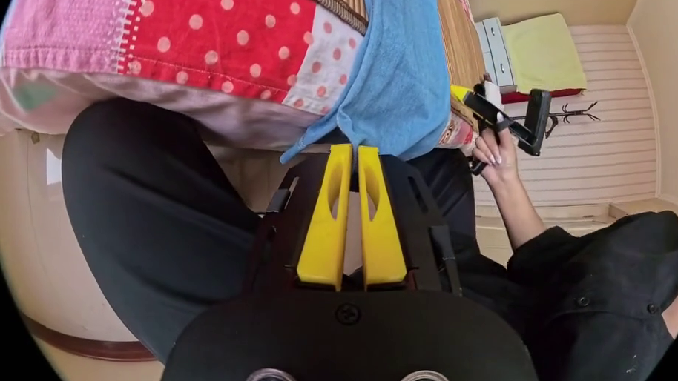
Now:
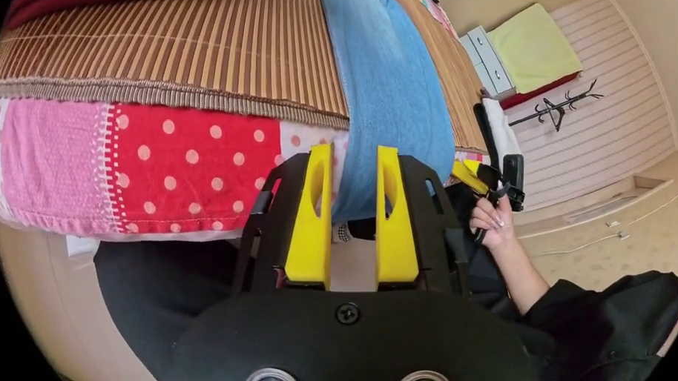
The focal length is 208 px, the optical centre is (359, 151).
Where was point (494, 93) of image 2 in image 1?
[495, 82]
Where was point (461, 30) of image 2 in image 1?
[477, 16]
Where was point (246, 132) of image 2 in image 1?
[284, 0]
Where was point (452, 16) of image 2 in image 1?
[472, 0]
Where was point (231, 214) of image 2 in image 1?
[246, 77]
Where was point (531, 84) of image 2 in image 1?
[532, 86]
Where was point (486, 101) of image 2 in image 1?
[487, 84]
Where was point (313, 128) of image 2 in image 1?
[343, 23]
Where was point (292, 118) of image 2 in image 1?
[327, 6]
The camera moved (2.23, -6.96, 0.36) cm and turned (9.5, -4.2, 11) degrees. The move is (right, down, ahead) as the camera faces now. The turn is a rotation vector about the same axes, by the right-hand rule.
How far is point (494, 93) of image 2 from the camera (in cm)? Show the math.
Match in image 1: (495, 82)
Lens distortion: too large to triangulate
Estimated depth ~ 216.2 cm
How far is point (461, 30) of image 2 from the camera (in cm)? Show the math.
Match in image 1: (477, 16)
Lens distortion: too large to triangulate
Estimated depth ~ 230.4 cm
